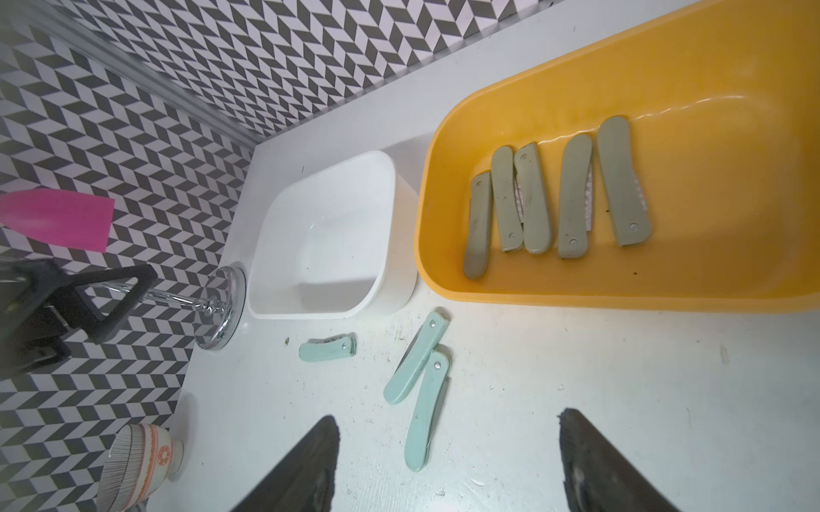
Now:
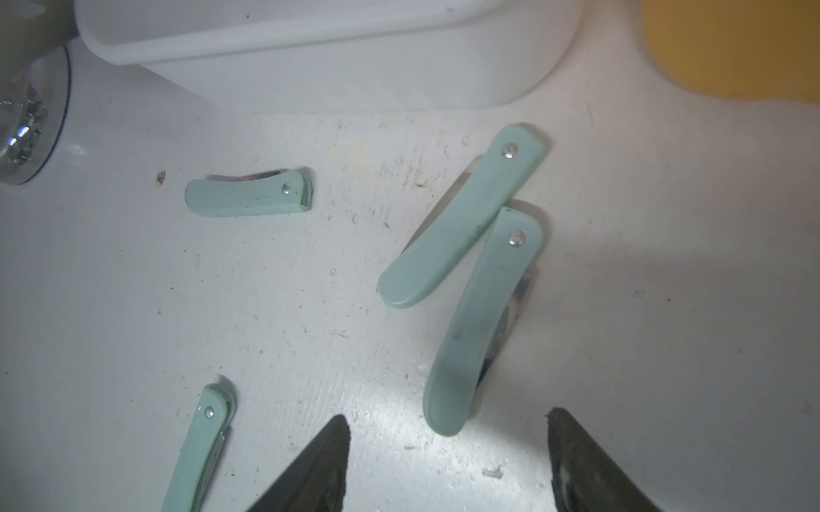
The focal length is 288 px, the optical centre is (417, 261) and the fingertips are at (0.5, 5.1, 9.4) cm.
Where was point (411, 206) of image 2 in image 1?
[398, 350]
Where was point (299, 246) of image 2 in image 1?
[350, 374]
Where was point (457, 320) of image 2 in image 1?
[416, 408]
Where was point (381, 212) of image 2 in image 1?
[385, 354]
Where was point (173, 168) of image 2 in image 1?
[292, 336]
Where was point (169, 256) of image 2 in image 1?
[290, 385]
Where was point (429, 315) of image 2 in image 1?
[408, 407]
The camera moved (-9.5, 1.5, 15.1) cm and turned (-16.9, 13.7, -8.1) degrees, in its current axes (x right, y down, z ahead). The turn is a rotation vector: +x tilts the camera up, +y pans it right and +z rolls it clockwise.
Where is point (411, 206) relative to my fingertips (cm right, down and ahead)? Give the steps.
Same point in image 1: (398, 350)
Lens distortion: small
With the camera's turn undone = (398, 350) rotated by (16.9, -13.7, 8.1) degrees = (322, 256)
Shift in x = 322 - 411 = -89 px
Pixels from centre = 322 - 417 = -95 px
Depth = (focal length * move right - pixels from centre * move ahead) / shift = (288 * (-9.5) - (-95) * 15.1) / (-89) = (-2736 - (-1434.5)) / (-89) = -1301.5 / (-89) = 14.6 cm
Right of the camera ≈ -0.3 cm
Down from the camera ≈ -2.6 cm
From the fingertips = (right, down, depth) - fingertips = (-0.3, -2.6, 14.6) - (0.5, 5.1, 9.4) = (-0.8, -7.7, 5.2) cm
Between the fingers? no
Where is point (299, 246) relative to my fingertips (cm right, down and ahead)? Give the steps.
Same point in image 1: (350, 374)
Lens distortion: small
With the camera's turn undone = (350, 374) rotated by (16.9, -13.7, 8.1) degrees = (268, 274)
Shift in x = 268 - 299 = -31 px
Pixels from centre = 268 - 417 = -149 px
Depth = (focal length * move right - pixels from centre * move ahead) / shift = (288 * (-9.5) - (-149) * 15.1) / (-31) = (-2736 - (-2249.9)) / (-31) = -486.1 / (-31) = 15.7 cm
Right of the camera = (x - centre x) * depth / focal length = (299 - 417) * 15.7 / 288 = -6.4 cm
Down from the camera = (y - centre y) * depth / focal length = (246 - 261) * 15.7 / 288 = -0.8 cm
From the fingertips = (right, down, depth) - fingertips = (-6.4, -0.8, 15.7) - (0.5, 5.1, 9.4) = (-6.9, -5.9, 6.3) cm
Between the fingers? no
